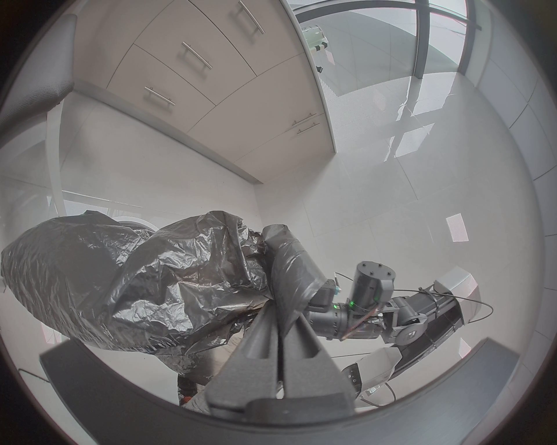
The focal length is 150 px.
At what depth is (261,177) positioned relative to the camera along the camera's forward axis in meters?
1.224

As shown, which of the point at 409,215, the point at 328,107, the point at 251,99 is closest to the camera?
the point at 251,99

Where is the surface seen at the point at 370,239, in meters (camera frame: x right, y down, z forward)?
(0.614, 0.108, 0.898)

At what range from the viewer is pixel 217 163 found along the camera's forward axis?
985 millimetres

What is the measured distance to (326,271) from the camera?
100.2cm

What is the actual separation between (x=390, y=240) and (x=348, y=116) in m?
1.062

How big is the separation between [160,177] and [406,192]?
4.696 ft

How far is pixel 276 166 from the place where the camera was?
112.4 centimetres

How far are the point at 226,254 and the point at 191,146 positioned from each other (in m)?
0.961

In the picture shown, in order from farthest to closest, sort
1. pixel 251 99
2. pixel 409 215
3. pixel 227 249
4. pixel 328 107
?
pixel 328 107
pixel 409 215
pixel 251 99
pixel 227 249

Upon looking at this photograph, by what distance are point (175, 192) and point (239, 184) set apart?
0.610 m

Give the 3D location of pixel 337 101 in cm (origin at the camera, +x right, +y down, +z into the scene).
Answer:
(55.2, -113.2, 110.4)

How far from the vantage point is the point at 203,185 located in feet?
2.663

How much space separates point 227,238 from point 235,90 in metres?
0.714

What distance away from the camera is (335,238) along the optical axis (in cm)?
100.7

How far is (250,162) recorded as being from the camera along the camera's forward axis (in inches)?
39.48

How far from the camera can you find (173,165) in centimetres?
64.7

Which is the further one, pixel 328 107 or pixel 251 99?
pixel 328 107

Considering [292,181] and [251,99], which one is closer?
[251,99]

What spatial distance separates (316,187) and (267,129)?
0.559 m

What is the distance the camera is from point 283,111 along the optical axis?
66.6 cm

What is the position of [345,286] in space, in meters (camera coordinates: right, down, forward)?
(0.460, 0.427, 0.922)
